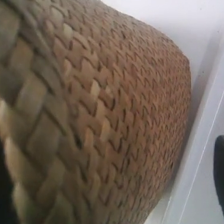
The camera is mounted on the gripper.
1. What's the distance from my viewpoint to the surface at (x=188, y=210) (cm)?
28.6
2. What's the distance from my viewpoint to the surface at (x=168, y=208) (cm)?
29.6
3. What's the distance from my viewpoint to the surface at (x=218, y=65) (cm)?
26.6
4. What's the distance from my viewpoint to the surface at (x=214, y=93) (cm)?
26.8
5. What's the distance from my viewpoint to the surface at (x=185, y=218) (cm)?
28.8
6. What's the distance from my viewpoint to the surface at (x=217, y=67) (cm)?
26.6
